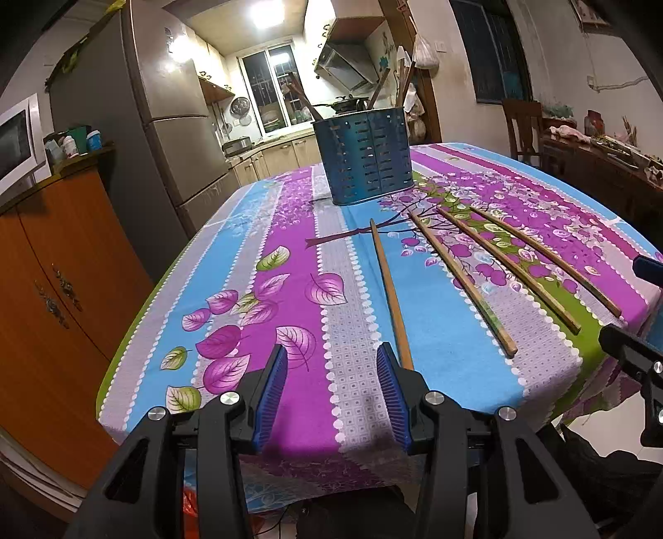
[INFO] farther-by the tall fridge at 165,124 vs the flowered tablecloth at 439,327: 48.5 cm
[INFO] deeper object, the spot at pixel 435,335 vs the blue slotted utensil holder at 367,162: the blue slotted utensil holder at 367,162
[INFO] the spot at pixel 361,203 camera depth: 38.3 cm
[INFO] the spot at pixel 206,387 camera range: 17.2 cm
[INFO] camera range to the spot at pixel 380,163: 35.8 cm
